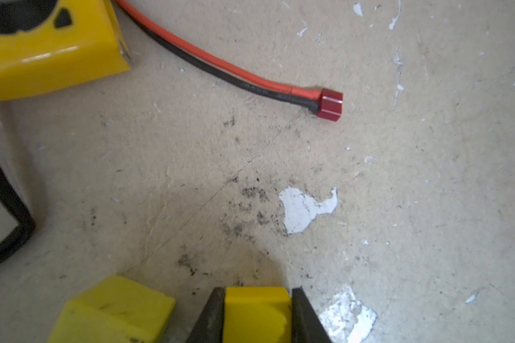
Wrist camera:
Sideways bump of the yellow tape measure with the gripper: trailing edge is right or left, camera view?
right
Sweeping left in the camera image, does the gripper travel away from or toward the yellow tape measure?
toward
